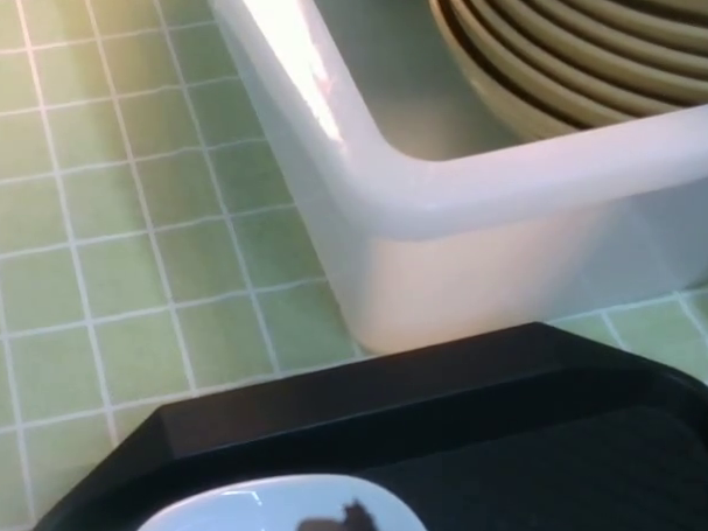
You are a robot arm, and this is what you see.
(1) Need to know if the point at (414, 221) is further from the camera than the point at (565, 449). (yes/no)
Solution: no
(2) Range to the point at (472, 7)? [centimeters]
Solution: ~44.4 cm
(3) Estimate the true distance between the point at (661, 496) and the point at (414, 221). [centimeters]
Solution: ~16.2 cm
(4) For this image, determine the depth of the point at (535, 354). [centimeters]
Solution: ~42.4 cm
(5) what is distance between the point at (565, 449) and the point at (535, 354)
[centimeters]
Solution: ~3.9 cm
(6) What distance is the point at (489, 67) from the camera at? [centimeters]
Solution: ~44.7 cm
